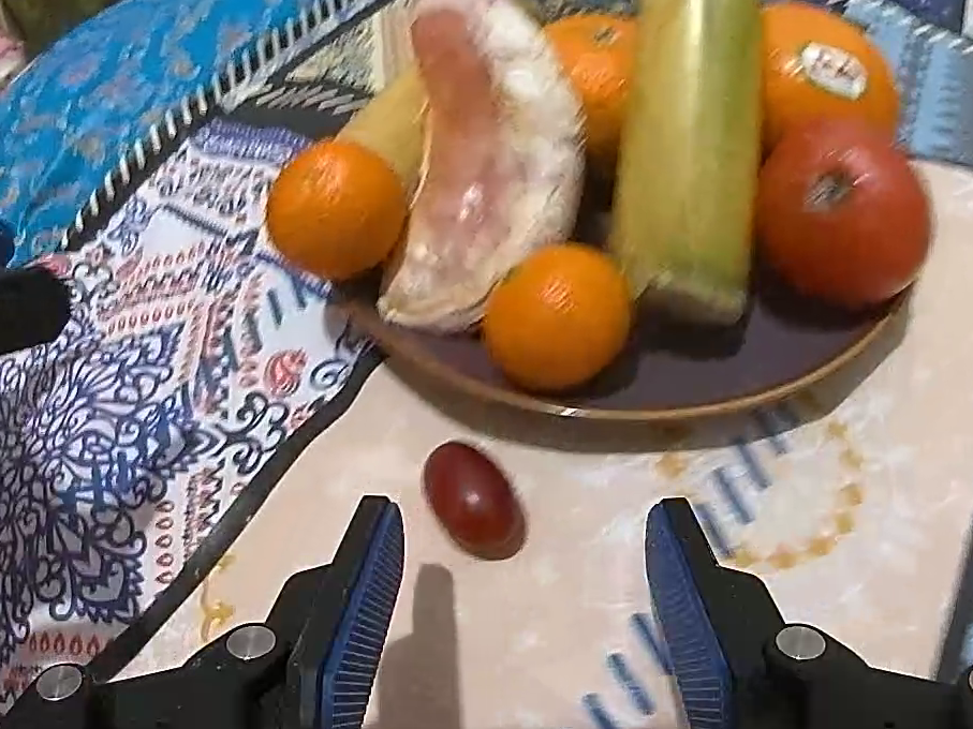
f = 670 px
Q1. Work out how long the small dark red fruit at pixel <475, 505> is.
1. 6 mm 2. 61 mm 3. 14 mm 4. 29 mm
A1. 4

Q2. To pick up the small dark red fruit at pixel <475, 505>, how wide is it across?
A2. 17 mm

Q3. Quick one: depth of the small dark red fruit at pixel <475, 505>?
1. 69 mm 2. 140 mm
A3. 2

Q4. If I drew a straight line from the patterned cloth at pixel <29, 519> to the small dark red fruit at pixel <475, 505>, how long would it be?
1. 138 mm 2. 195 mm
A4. 1

